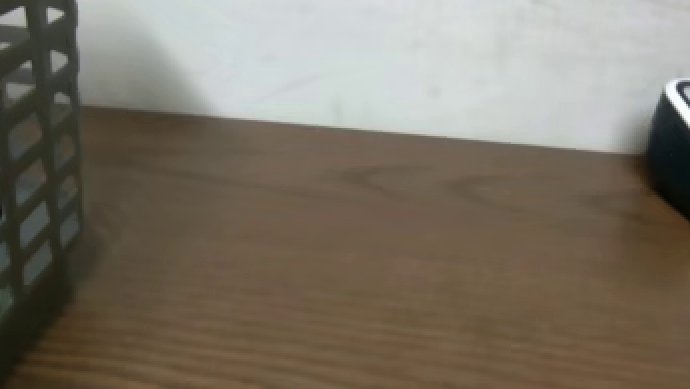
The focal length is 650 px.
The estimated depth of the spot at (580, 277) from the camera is 16.7 inches.
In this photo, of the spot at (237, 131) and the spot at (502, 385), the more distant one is the spot at (237, 131).
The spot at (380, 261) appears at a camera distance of 17.0 inches.
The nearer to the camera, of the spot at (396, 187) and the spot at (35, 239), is the spot at (35, 239).
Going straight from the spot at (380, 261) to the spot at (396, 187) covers 4.1 inches.
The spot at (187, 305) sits 15.1 inches from the camera.
